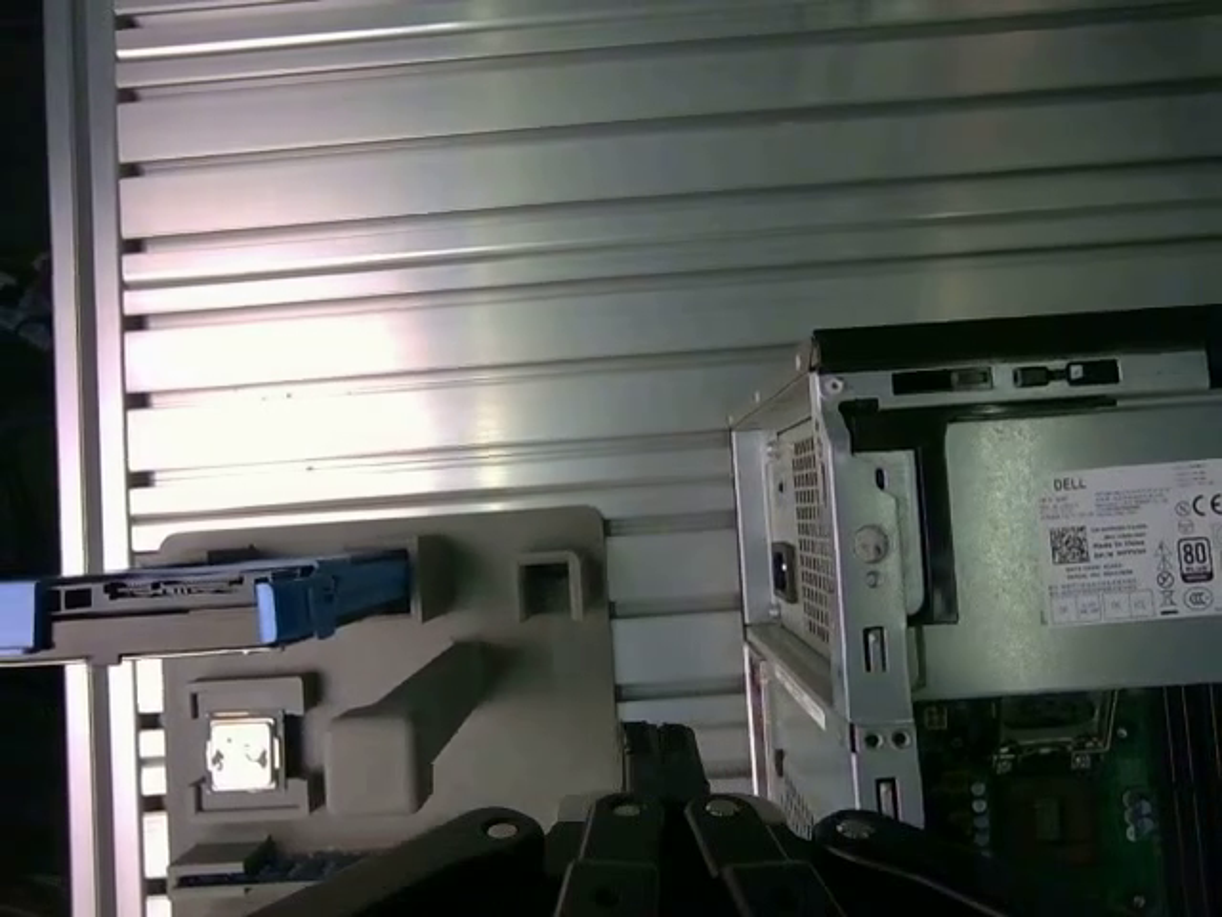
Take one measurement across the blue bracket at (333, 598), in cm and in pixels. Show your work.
Real size ≈ 2.2 cm
Endpoints: (328, 561), (338, 625)
Size in the image = √((338 - 328)² + (625 - 561)²) = 65 px
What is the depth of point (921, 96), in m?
0.376
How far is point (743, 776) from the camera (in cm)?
36.0
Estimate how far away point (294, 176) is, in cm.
38.1
